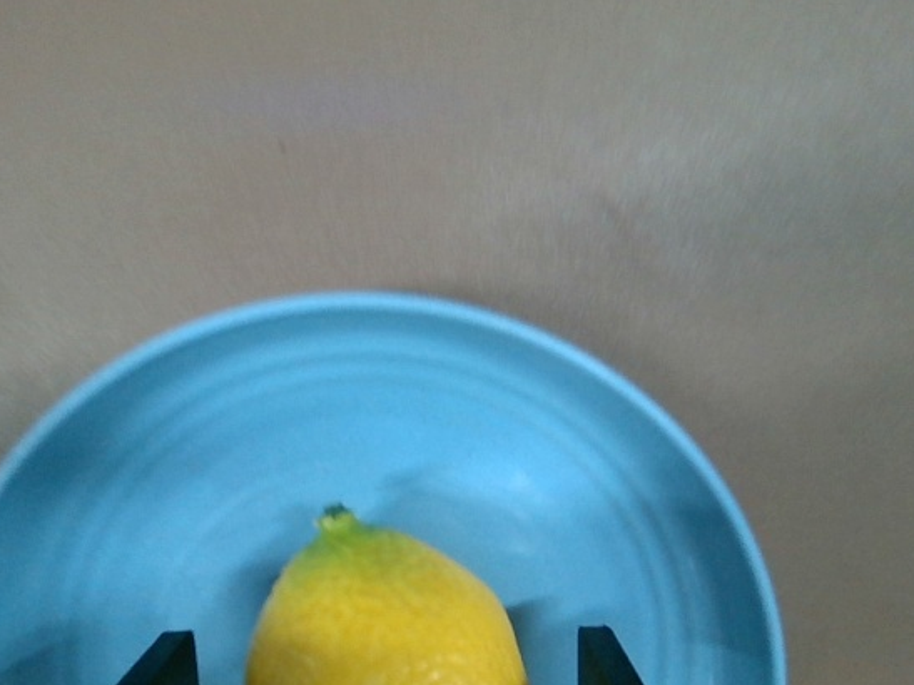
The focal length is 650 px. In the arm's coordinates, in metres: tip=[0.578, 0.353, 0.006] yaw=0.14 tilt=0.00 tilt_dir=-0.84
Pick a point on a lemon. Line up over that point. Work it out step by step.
Lemon: at (395, 684)
Where the gripper would land: (389, 637)
Gap right in the picture ≈ 0.004 m
Gap up in the picture ≈ 0.011 m (measured parallel to the ground, though from here the point appears below the landing spot)
Picture right, in the arm's axes = (cos(yaw), sin(yaw)) = (cos(0.14), sin(0.14)) = (0.990, 0.140)
Picture up, in the arm's axes = (-sin(yaw), cos(yaw)) = (-0.140, 0.990)
Move = gap right × picture right + gap up × picture up = 0.004 × (0.990, 0.140) + 0.011 × (-0.140, 0.990) = (0.002, 0.011) m
Goal = tip + move = (0.578, 0.353) + (0.002, 0.011) = (0.580, 0.364) m
Length of the move = √(0.002² + 0.011²) = 0.011 m
Lined up to begin with (within 0.02 m)? 0.011 < 0.02, so yes
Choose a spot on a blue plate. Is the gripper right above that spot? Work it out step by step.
Blue plate: at (395, 400)
Where the gripper would land: (389, 637)
Gap right in the picture ≈ 0.002 m
Gap up in the picture ≈ 0.060 m
Picture right, in the arm's axes = (cos(yaw), sin(yaw)) = (cos(0.14), sin(0.14)) = (0.990, 0.140)
Picture up, in the arm's axes = (-sin(yaw), cos(yaw)) = (-0.140, 0.990)
Move = gap right × picture right + gap up × picture up = 0.002 × (0.990, 0.140) + 0.060 × (-0.140, 0.990) = (-0.006, 0.060) m
Goal = tip + move = (0.578, 0.353) + (-0.006, 0.060) = (0.572, 0.413) m
Length of the move = √((-0.006)² + 0.060²) = 0.060 m
Lined up (within 0.02 m)? 0.060 ≥ 0.02, so no
